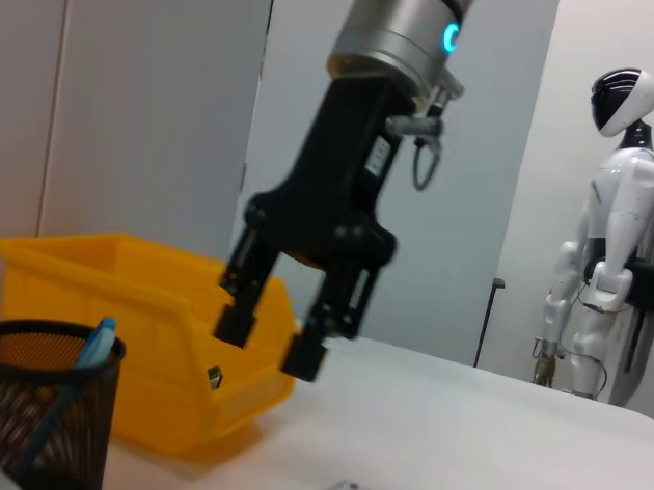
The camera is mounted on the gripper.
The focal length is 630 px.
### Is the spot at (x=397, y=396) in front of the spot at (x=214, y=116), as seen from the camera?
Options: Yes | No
Yes

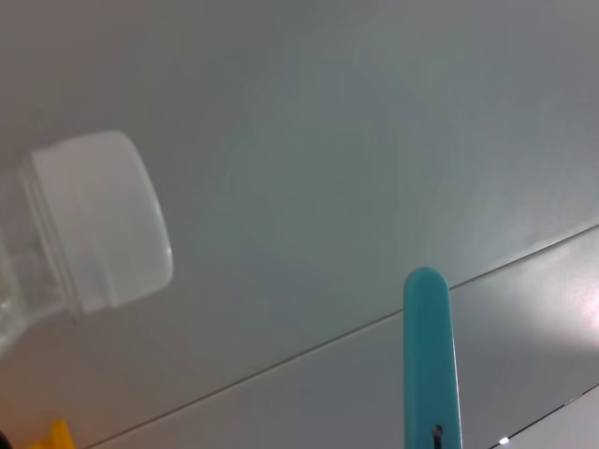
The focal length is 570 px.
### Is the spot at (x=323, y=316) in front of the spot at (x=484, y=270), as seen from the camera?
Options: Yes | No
Yes

